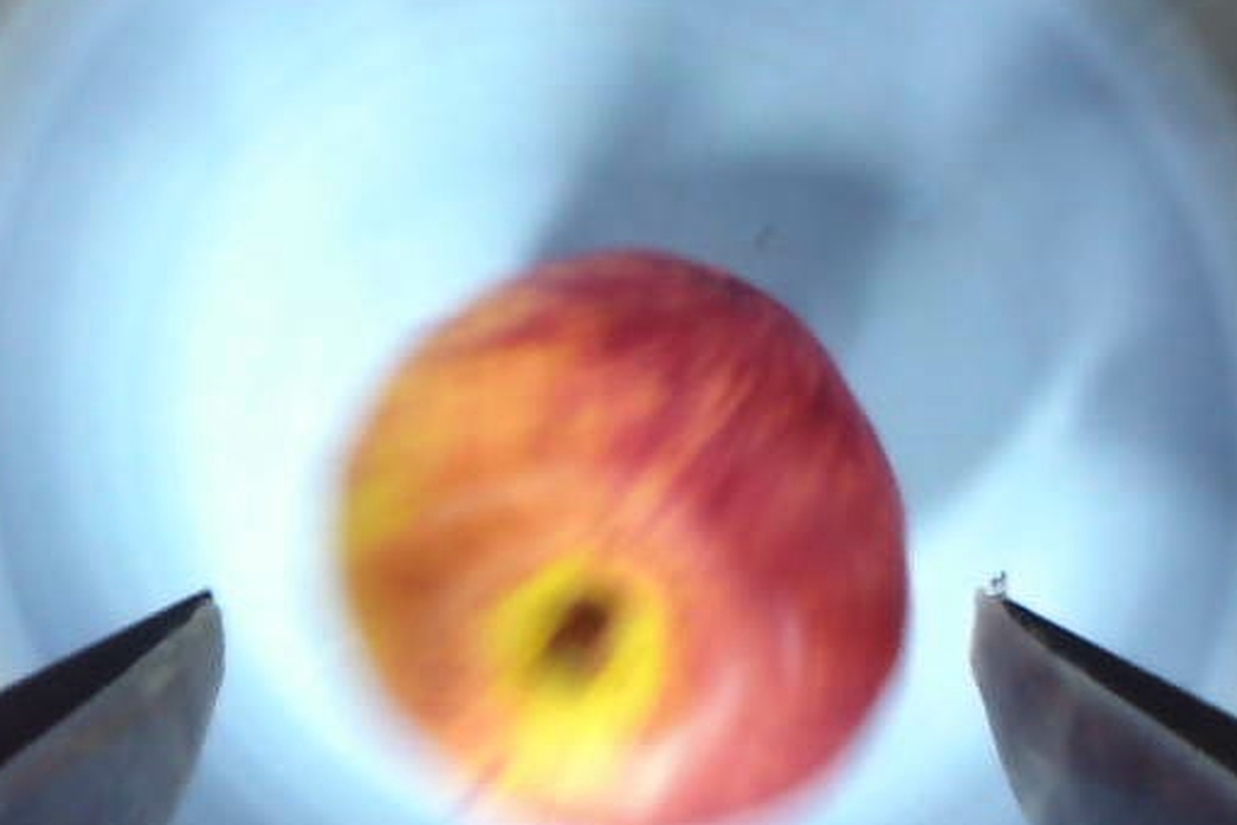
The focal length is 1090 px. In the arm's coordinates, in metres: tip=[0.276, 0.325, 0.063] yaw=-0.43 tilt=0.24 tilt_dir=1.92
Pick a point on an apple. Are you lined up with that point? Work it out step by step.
Apple: at (631, 610)
Where the gripper would land: (612, 622)
Gap right in the picture ≈ 0.004 m
Gap up in the picture ≈ 0.008 m
Picture right, in the arm's axes = (cos(yaw), sin(yaw)) = (cos(-0.43), sin(-0.43)) = (0.909, -0.417)
Picture up, in the arm's axes = (-sin(yaw), cos(yaw)) = (0.417, 0.909)
Move = gap right × picture right + gap up × picture up = 0.004 × (0.909, -0.417) + 0.008 × (0.417, 0.909) = (0.007, 0.006) m
Goal = tip + move = (0.276, 0.325) + (0.007, 0.006) = (0.283, 0.331) m
Distance to move = √(0.007² + 0.006²) = 0.009 m
Lined up (within 0.02 m)? 0.009 < 0.02, so yes
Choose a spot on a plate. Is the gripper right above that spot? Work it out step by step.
Plate: at (137, 319)
Where the gripper would land: (612, 622)
Gap right in the picture ≈ -0.091 m
Gap up in the picture ≈ 0.029 m
Picture right, in the arm's axes = (cos(yaw), sin(yaw)) = (cos(-0.43), sin(-0.43)) = (0.909, -0.417)
Picture up, in the arm's axes = (-sin(yaw), cos(yaw)) = (0.417, 0.909)
Move = gap right × picture right + gap up × picture up = -0.091 × (0.909, -0.417) + 0.029 × (0.417, 0.909) = (-0.071, 0.064) m
Goal = tip + move = (0.276, 0.325) + (-0.071, 0.064) = (0.205, 0.389) m
Distance to move = √((-0.071)² + 0.064²) = 0.096 m
Lined up (within 0.02 m)? 0.096 ≥ 0.02, so no
